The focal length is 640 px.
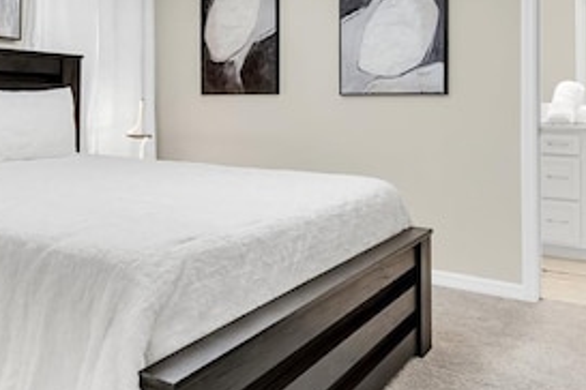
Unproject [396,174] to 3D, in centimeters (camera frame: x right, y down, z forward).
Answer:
(61, -15, 435)

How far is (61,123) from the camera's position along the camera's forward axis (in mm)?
3569

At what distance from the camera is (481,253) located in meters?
4.19

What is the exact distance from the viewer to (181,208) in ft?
6.77

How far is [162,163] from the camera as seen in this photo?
3.36 meters

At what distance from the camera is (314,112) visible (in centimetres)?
452

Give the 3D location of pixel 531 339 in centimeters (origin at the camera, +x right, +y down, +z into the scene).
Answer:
(104, 64, 341)

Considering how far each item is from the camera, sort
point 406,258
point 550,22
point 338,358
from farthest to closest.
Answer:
point 550,22 → point 406,258 → point 338,358

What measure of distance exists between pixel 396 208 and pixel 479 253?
4.86ft

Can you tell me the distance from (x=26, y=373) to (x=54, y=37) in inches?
119

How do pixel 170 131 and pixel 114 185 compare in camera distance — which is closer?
pixel 114 185

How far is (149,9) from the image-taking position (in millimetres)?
4839

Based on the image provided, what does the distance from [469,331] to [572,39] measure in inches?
137

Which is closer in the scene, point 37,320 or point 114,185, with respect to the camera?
point 37,320

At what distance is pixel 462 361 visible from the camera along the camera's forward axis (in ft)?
10.0

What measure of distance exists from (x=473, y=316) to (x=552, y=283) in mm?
1059

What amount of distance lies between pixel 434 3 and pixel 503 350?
202 cm

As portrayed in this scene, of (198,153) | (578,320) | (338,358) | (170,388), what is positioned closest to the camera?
(170,388)

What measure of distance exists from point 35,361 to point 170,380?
373 millimetres

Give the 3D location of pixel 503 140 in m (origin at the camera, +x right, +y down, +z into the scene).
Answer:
(1.15, -0.34, 4.03)

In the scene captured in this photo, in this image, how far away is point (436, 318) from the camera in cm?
364

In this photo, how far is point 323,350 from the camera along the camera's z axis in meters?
2.16
